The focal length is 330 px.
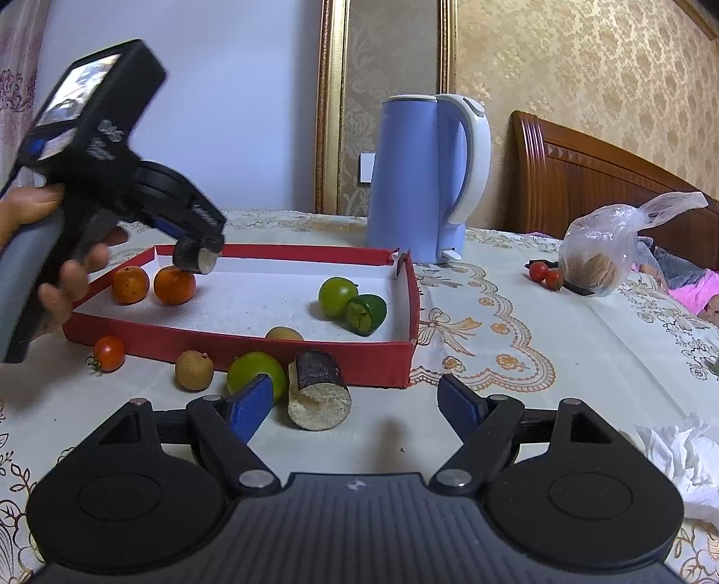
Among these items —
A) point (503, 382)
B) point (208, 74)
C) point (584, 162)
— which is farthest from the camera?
point (584, 162)

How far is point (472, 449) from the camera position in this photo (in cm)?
6.6

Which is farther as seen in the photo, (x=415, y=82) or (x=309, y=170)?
(x=309, y=170)

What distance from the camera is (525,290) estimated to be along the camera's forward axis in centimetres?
38.1

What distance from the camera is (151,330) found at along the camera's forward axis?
0.205 metres

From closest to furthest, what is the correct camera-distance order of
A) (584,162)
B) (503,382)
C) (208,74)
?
(503,382)
(208,74)
(584,162)

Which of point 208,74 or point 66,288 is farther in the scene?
point 208,74

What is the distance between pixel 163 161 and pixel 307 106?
52.2cm

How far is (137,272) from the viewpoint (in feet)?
0.991

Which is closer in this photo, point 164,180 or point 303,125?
point 164,180

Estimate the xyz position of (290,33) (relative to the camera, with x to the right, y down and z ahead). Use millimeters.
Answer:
(-208, -859, 817)

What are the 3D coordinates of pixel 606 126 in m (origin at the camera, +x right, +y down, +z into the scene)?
(1.036, -0.712, 0.956)

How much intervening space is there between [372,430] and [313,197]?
893 mm

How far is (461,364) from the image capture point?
0.241 meters

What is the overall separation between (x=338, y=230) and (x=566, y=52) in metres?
1.201

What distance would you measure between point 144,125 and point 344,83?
704mm

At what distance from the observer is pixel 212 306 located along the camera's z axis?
12.13 inches

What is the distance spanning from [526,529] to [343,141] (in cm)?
100.4

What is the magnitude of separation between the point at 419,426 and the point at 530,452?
0.067 meters

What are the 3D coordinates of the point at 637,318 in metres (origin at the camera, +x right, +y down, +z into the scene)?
(0.359, 0.024, 0.315)

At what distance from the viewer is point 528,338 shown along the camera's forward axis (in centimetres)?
27.4

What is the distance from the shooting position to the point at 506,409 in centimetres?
8.5

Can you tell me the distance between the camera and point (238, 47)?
820mm
